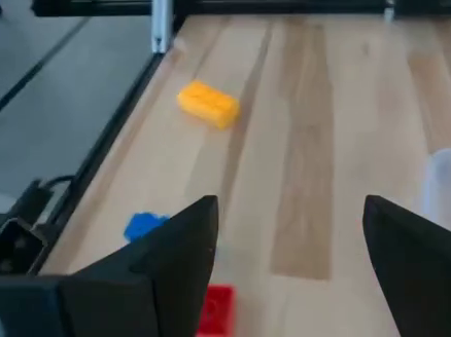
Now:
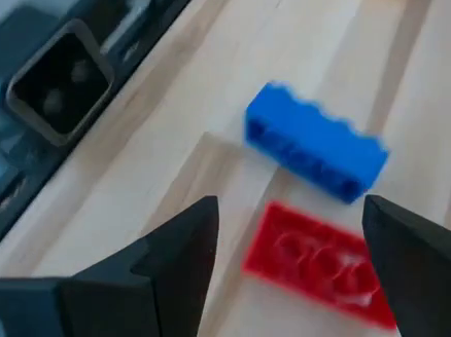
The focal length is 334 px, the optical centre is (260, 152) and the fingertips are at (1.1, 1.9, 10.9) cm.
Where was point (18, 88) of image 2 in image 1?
out of view
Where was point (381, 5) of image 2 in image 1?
[217, 136]
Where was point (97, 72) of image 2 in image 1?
[33, 239]
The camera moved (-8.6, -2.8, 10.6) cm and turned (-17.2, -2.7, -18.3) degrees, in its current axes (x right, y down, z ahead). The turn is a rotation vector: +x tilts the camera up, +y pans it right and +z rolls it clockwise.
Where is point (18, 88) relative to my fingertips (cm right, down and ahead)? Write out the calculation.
Match in image 1: out of view, so can't triangulate
Estimated depth ~ 12.5 cm
Right of the camera = (x - centre x) * depth / focal length = (18 - 260) * 12.5 / 334 = -9.1 cm
Down from the camera = (y - centre y) * depth / focal length = (88 - 152) * 12.5 / 334 = -2.4 cm
Offset = (right, down, depth) - fingertips = (-9.1, -2.4, 12.5) - (1.1, 1.9, 10.9) = (-10.2, -4.3, 1.6) cm
Between the fingers? no
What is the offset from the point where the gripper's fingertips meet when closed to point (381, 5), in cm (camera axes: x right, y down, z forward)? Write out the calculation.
Match in image 1: (217, 136)
Lens distortion: small
With the camera's turn undone = (217, 136) rotated by (17.2, 2.7, 18.3) degrees = (255, 22)
Parallax in x = 255 - 381 = -126 px
Pixels from centre = 255 - 260 = -5 px
Depth = (focal length * move right - pixels from centre * move ahead) / parallax = (334 * (-8.6) - (-5) * 10.6) / (-126) = (-2872.4 - (-53)) / (-126) = -2819.4 / (-126) = 22.4 cm
Right of the camera = (x - centre x) * depth / focal length = (381 - 260) * 22.4 / 334 = 8.1 cm
Down from the camera = (y - centre y) * depth / focal length = (5 - 152) * 22.4 / 334 = -9.9 cm
Offset = (right, down, depth) - fingertips = (8.1, -9.9, 22.4) - (1.1, 1.9, 10.9) = (7.0, -11.8, 11.5) cm
Between the fingers? no
